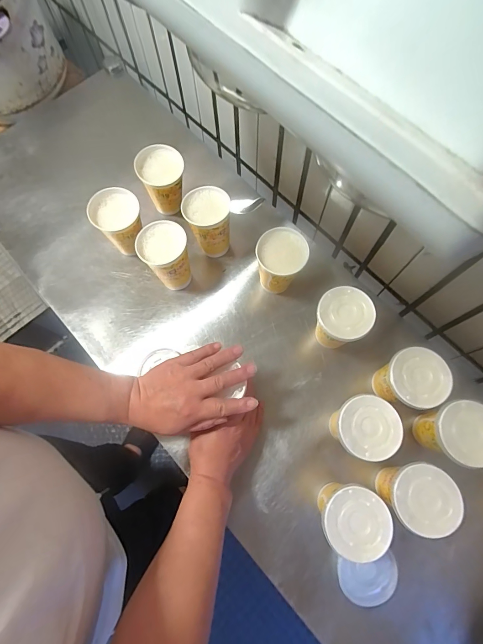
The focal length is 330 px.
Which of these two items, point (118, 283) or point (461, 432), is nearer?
point (461, 432)

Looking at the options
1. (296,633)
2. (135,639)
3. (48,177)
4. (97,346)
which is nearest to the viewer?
(135,639)

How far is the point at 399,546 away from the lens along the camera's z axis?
17.62 inches

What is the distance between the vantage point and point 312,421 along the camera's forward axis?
512mm

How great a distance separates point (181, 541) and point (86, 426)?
3.315ft

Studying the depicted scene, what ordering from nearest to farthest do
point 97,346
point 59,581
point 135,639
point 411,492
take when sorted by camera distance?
1. point 59,581
2. point 135,639
3. point 411,492
4. point 97,346

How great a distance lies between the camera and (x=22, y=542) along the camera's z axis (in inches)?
9.84

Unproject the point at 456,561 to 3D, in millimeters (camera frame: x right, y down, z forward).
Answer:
(293, 327, 441)

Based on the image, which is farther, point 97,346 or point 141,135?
point 141,135

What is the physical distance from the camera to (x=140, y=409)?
0.403 metres

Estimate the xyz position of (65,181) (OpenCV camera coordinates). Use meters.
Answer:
(-0.339, -0.269, 0.644)

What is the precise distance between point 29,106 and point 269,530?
978 millimetres

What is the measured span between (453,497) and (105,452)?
1.032 m

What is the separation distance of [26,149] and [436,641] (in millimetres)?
1058

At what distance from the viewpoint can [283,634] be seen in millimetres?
1045

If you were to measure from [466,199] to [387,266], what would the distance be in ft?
1.535

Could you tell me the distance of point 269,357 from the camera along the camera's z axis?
1.774 ft

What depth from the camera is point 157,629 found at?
29.7cm

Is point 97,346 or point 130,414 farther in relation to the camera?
point 97,346

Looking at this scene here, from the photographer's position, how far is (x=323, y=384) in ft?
1.735

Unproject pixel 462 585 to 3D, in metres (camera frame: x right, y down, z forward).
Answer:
(0.296, 0.354, 0.433)

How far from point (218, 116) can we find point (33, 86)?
431mm

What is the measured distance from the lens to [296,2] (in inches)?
6.41
